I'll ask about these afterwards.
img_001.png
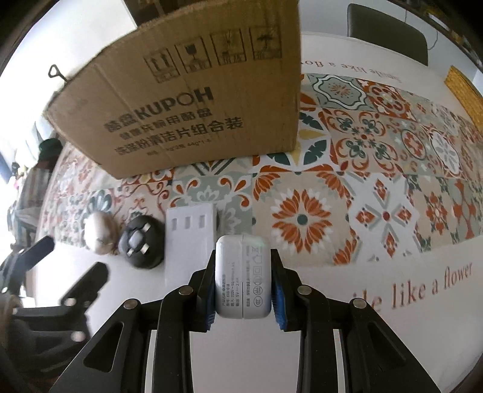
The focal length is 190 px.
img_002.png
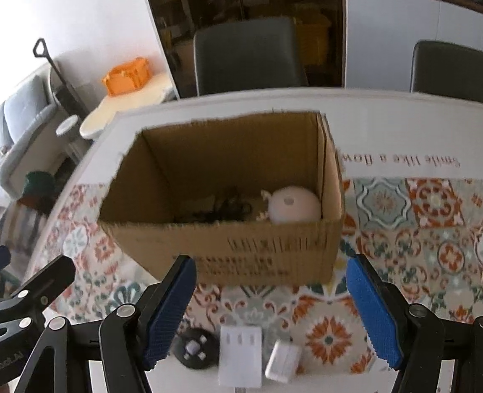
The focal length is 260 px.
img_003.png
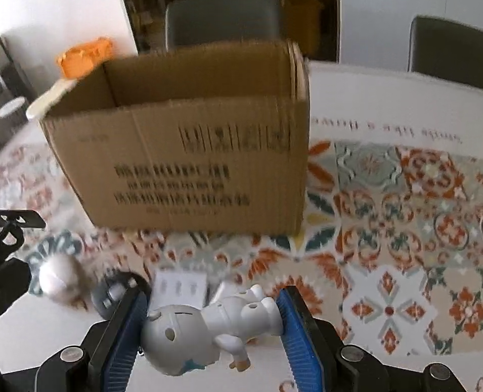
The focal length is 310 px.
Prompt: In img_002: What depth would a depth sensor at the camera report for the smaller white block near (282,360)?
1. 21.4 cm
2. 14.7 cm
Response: 1.

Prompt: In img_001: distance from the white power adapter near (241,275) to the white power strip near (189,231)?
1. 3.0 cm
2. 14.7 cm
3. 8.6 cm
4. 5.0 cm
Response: 3.

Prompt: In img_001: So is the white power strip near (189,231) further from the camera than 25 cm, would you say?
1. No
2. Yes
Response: 1.

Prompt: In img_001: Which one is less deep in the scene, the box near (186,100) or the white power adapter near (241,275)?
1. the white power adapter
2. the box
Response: 1.

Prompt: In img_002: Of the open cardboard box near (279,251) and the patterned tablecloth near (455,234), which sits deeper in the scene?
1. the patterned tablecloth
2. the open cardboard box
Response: 1.

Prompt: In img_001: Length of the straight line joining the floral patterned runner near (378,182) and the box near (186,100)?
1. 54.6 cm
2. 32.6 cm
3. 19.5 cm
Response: 3.

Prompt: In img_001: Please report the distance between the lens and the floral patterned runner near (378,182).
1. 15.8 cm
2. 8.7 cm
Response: 1.

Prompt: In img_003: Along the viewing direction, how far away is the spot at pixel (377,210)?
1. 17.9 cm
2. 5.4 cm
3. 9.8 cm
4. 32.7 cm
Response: 4.

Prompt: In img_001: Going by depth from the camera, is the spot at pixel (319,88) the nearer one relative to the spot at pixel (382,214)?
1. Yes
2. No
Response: 2.

